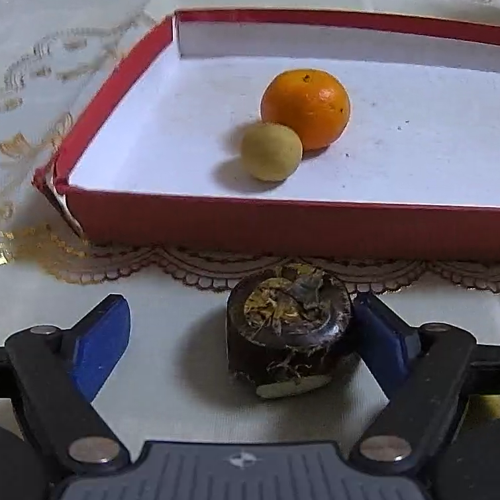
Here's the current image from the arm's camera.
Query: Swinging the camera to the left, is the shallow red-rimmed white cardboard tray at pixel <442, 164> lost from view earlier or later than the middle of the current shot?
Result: earlier
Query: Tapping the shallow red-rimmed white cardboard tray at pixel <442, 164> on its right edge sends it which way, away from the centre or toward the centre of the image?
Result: toward the centre
